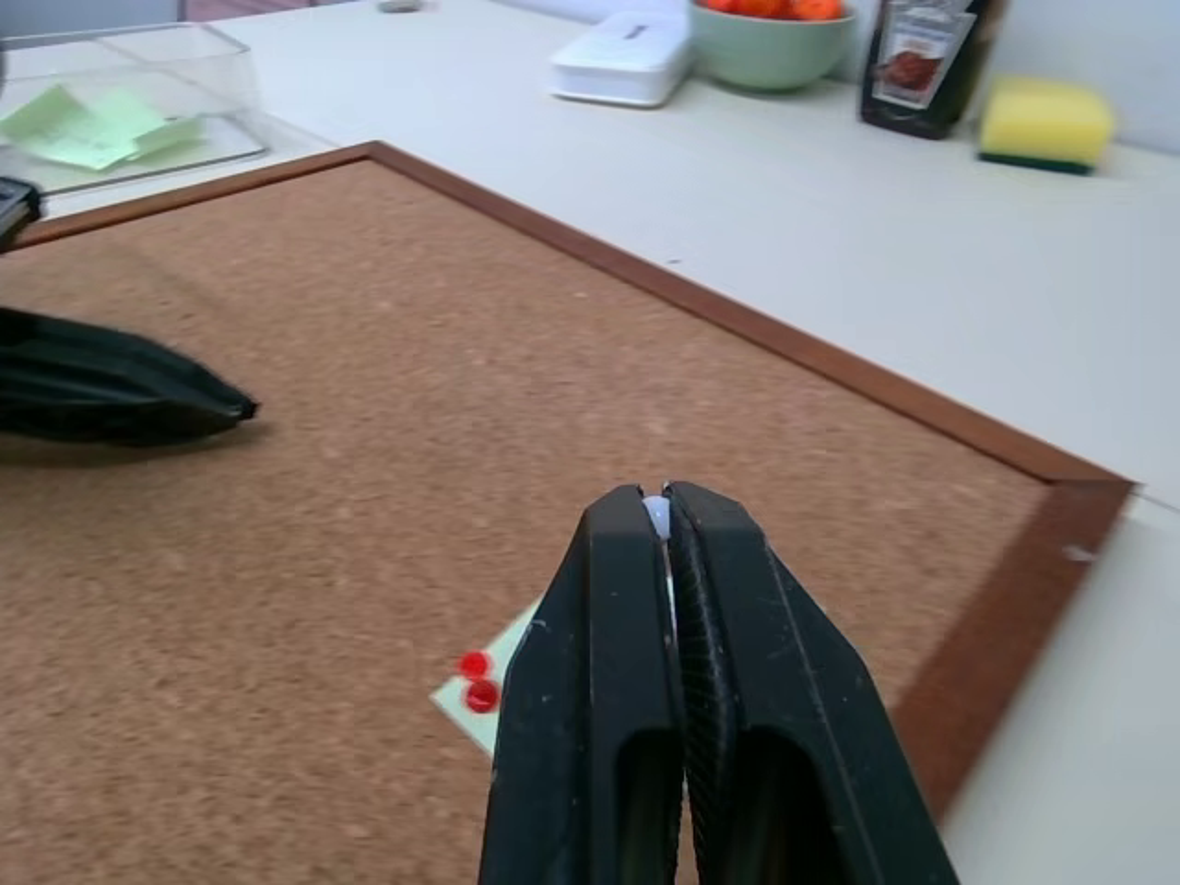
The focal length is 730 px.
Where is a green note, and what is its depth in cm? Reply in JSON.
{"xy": [113, 129], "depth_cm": 40.5}
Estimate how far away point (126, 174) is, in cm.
40.0
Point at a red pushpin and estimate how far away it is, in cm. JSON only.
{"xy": [482, 696], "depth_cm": 15.1}
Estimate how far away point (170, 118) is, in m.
0.416
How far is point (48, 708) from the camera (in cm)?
14.6
